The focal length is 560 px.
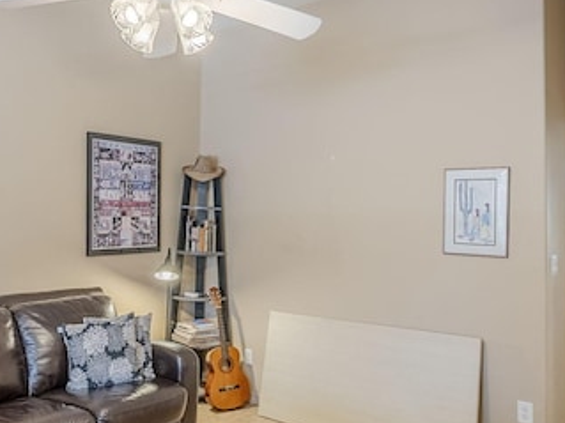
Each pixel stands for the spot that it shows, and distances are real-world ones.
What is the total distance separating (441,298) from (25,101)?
9.16ft

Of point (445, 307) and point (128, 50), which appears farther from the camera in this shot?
point (128, 50)

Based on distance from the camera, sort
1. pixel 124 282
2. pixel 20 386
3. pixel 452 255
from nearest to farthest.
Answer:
pixel 20 386 → pixel 452 255 → pixel 124 282

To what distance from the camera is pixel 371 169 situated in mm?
3705

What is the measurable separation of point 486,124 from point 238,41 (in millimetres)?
2040

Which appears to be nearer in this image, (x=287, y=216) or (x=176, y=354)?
(x=176, y=354)

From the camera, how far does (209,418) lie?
388cm

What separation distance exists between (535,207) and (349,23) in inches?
66.8

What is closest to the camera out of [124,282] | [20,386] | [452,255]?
[20,386]

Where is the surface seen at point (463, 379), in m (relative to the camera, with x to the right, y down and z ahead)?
(1.02, 0.97, 3.22)

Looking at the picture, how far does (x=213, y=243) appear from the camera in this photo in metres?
4.34

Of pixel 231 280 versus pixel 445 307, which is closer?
pixel 445 307

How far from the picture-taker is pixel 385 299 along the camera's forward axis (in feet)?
11.8

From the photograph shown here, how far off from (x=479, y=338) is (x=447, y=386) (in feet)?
1.09

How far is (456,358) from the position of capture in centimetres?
327

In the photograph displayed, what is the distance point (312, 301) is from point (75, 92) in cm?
214

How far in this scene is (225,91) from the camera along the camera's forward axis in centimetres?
446

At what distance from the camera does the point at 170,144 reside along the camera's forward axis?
4.33 meters

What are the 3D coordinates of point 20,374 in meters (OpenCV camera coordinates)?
(-1.38, 0.86, 2.82)

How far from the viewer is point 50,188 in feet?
11.5

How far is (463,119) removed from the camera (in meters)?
3.35

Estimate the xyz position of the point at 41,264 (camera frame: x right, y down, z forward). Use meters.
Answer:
(-1.53, 0.34, 3.44)

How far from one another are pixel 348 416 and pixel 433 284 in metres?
1.01
